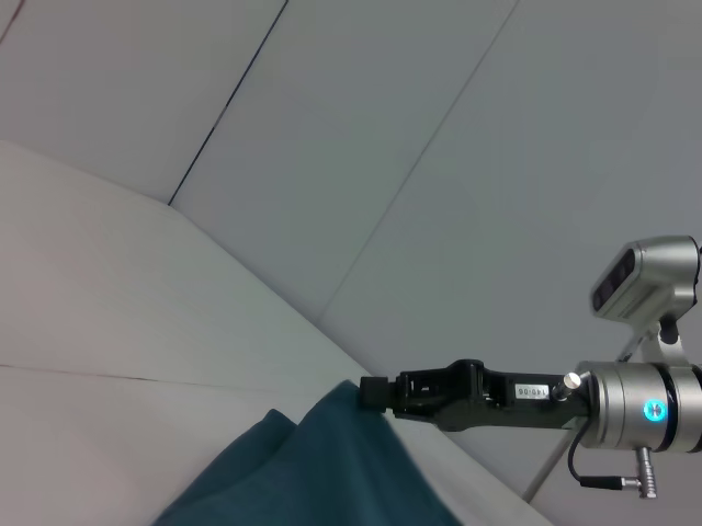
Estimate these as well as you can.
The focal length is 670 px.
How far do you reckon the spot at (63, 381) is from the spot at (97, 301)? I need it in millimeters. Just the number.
164
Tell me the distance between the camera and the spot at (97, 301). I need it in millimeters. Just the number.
589
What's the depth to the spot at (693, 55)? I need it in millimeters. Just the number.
779
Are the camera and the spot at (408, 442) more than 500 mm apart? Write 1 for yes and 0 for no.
1
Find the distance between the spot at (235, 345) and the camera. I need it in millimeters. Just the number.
692
